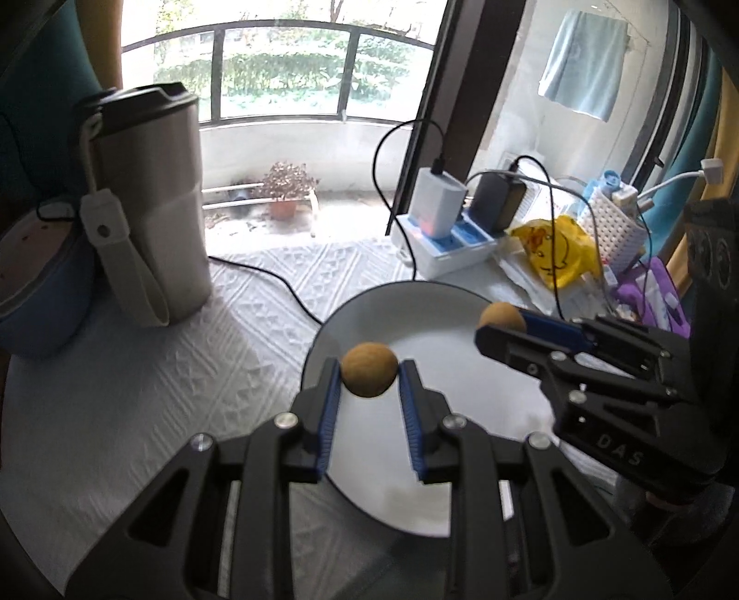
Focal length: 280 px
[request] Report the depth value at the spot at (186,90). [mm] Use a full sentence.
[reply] The distance between the camera and the spot at (186,90) comes out to 106 mm.
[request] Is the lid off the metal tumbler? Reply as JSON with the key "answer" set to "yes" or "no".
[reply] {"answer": "no"}
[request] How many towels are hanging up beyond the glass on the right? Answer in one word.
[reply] One
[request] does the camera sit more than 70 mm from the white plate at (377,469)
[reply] Yep
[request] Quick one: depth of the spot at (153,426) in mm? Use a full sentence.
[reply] The camera is separated from the spot at (153,426) by 127 mm.
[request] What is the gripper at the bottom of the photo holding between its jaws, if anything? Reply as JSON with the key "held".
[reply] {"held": "a small round brown ball-like object"}
